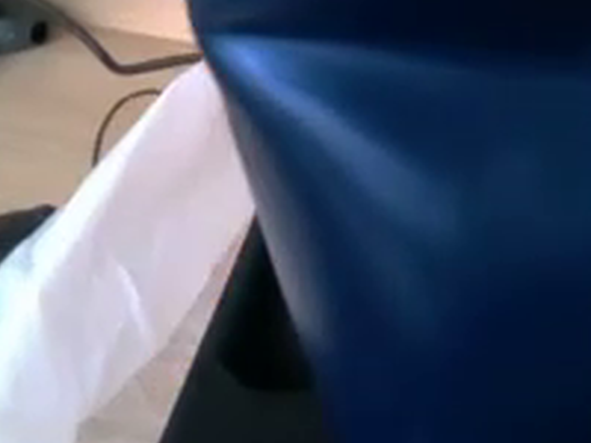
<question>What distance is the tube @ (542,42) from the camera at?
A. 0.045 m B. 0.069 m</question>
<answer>A</answer>
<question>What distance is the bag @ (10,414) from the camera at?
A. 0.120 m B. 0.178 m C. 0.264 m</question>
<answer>C</answer>
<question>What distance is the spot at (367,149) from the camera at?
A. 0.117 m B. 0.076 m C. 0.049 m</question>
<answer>C</answer>
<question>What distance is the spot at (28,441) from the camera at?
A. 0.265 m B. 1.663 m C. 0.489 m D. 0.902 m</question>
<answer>A</answer>
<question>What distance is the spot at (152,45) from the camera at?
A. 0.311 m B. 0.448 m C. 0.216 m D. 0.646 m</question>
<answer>D</answer>
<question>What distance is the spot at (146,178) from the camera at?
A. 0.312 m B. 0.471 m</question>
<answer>A</answer>
